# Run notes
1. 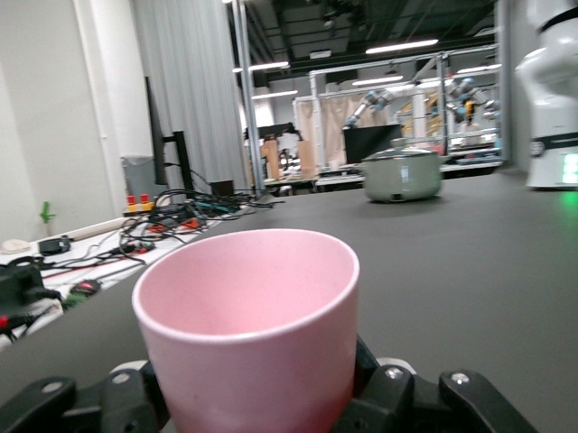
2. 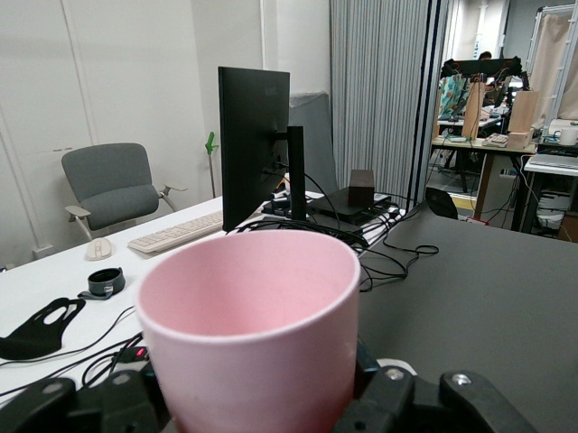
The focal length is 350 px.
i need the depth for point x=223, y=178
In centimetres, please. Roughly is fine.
roughly 69 centimeters
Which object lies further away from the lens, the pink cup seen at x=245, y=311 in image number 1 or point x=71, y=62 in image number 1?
point x=71, y=62 in image number 1
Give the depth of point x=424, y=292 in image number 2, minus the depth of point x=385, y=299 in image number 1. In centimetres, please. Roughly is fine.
38 centimeters
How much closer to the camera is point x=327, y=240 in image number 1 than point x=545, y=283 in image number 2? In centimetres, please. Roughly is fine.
66 centimeters
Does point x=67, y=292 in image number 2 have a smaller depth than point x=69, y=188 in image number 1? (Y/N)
Y
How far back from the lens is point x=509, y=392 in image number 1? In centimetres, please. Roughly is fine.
roughly 21 centimeters
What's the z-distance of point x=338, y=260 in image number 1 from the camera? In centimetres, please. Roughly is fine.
roughly 12 centimeters
